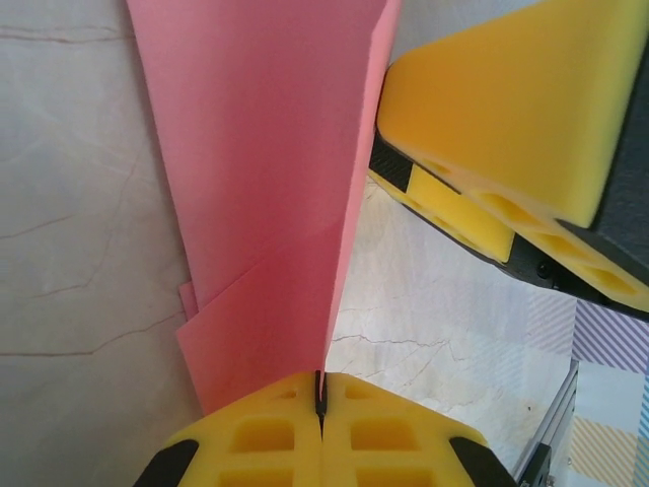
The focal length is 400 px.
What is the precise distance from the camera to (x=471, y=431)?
0.213 ft

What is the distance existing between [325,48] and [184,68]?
0.103 ft

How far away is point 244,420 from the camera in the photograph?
0.229ft

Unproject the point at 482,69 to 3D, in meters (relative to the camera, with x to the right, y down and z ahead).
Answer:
(0.025, -0.027, 0.062)

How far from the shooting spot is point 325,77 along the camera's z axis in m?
0.09

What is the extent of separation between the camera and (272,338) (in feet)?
0.32

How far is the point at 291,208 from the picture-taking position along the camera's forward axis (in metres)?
0.09

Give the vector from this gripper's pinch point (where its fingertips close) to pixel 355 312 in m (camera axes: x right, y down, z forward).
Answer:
(0.011, -0.013, 0.037)

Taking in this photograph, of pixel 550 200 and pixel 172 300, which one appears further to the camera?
pixel 172 300

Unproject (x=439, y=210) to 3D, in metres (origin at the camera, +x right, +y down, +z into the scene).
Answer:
(0.035, -0.010, 0.117)

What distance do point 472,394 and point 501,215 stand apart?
18.6cm

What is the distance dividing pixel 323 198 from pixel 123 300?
48 mm

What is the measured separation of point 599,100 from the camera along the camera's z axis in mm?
52

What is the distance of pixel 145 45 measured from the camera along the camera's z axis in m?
0.07

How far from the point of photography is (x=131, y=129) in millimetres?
71

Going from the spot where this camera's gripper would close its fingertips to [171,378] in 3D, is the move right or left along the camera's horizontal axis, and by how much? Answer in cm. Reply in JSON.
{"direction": "left", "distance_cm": 3.1}

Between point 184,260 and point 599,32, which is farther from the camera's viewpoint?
point 184,260

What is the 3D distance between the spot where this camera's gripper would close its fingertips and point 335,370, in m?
0.03

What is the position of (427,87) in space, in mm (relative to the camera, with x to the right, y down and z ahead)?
(19, -27, 68)

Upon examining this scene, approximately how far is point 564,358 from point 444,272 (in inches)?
15.42

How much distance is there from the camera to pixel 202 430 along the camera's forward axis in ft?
0.22

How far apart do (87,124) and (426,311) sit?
14.3 cm

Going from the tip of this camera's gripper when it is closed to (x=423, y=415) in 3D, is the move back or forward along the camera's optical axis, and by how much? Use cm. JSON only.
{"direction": "back", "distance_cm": 2.3}

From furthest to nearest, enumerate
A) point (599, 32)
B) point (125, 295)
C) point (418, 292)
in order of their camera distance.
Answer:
point (418, 292)
point (125, 295)
point (599, 32)

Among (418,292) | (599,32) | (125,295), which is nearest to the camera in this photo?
(599,32)

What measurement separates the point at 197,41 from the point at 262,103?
0.055ft

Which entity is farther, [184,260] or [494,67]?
[184,260]
